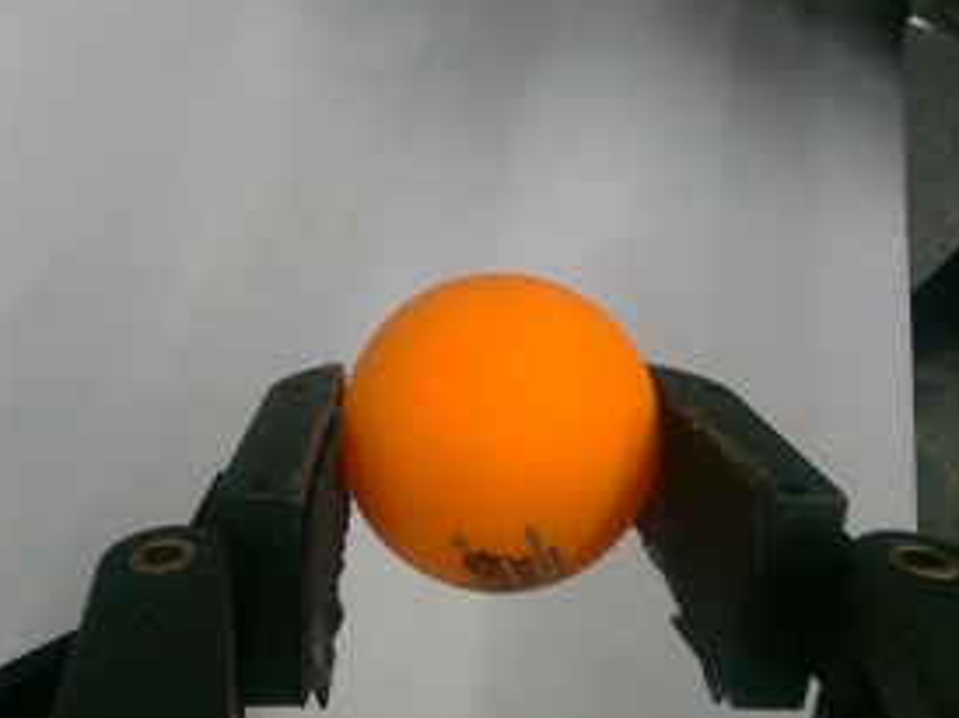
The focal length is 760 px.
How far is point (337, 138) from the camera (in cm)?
27.3
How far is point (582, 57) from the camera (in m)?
0.295
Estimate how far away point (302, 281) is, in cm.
25.6
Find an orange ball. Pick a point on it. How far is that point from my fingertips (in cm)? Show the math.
Where the fingertips would meet: at (491, 429), depth ~ 11.4 cm
Orange ball: at (502, 411), depth ~ 7.1 cm
Forward = object depth - fingertip depth = 7.1 - 11.4 = -4.3 cm
Right of the fingertips ~ -0.3 cm
Down from the fingertips ~ -0.4 cm
Distance = sqrt(forward**2 + right**2 + down**2) = sqrt((-4.3)**2 + (-0.3)**2 + (-0.4)**2) = 4.3 cm
